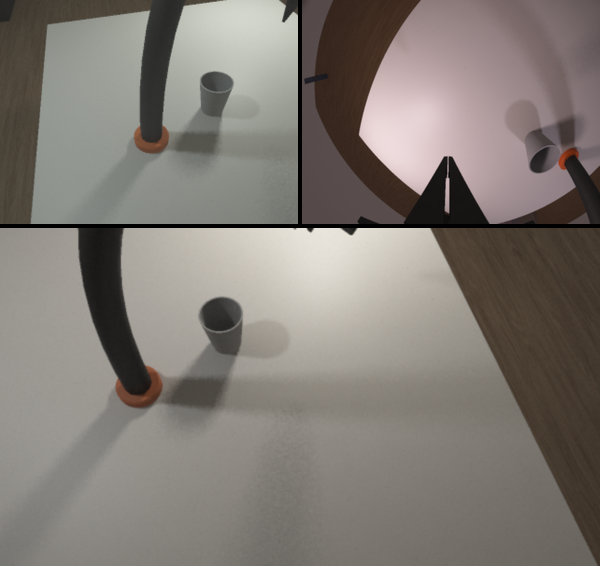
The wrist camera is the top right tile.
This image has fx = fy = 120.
Operator: If you measured from the camera, would point x=403, y=178 or the cup @ x=544, y=155 be closer?
Robot: the cup @ x=544, y=155
Operator: From this vantage point, how far off is point x=481, y=14, in mm?
Robot: 232 millimetres
Operator: Which is at less depth: point x=439, y=132 or point x=524, y=57?
Robot: point x=524, y=57
Operator: Say which is nearer to the lens: point x=366, y=62 or point x=488, y=98.
Robot: point x=488, y=98
Operator: What's the distance from my viewpoint to point x=542, y=137, in mm?
Robot: 233 millimetres
